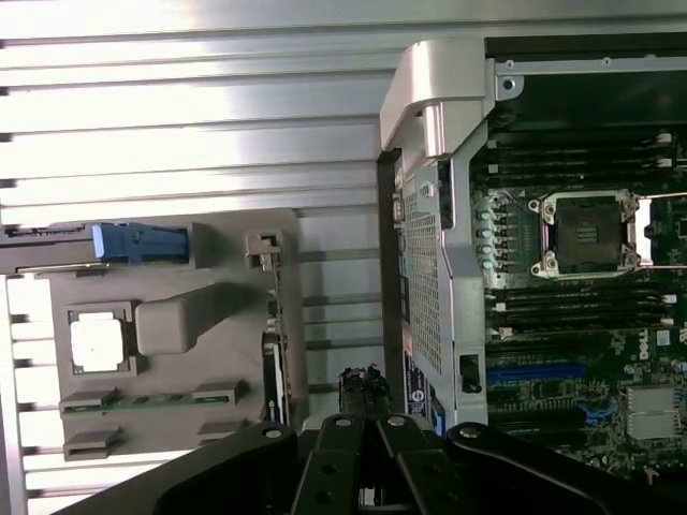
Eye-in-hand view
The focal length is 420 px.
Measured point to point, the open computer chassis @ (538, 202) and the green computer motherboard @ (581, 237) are 4.9 cm apart.
